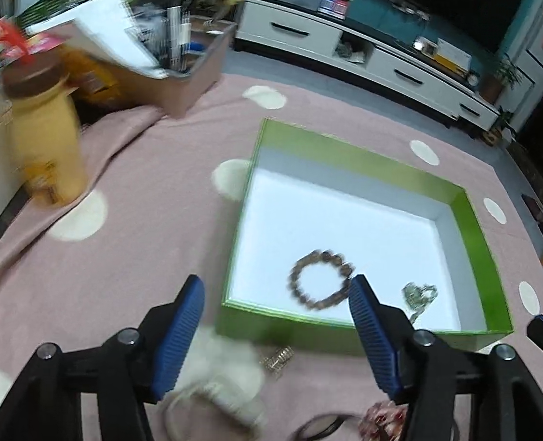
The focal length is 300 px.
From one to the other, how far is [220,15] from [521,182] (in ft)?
8.926

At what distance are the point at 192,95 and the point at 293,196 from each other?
0.200m

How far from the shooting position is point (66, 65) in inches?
9.25

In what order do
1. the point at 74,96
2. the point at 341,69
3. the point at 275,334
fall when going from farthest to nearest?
the point at 341,69
the point at 74,96
the point at 275,334

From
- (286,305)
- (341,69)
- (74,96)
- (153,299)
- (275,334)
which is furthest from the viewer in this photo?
(341,69)

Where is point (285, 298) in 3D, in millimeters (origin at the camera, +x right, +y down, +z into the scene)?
(12, 68, 252)

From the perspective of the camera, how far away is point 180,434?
0.152 meters

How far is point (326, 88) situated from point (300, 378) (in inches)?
66.98

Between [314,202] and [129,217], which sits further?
[314,202]

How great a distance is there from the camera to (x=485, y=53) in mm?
1585

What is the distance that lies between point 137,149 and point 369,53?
176.9 cm

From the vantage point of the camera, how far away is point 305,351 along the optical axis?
227 millimetres

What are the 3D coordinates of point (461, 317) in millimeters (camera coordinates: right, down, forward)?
(218, 116, 278)

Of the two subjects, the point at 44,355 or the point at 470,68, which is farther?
the point at 470,68

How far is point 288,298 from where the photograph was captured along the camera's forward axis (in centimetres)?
25.3

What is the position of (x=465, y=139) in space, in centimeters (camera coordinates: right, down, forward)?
(153.4, -61.7, 190.9)

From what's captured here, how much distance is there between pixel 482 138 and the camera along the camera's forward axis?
204.9cm

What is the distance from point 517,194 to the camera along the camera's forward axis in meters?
1.673

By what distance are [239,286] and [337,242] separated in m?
0.121

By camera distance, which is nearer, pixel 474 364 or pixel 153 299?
pixel 474 364

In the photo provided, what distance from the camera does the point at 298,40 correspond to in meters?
1.536

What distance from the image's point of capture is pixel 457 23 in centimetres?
145.5

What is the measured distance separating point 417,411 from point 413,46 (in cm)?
230.9
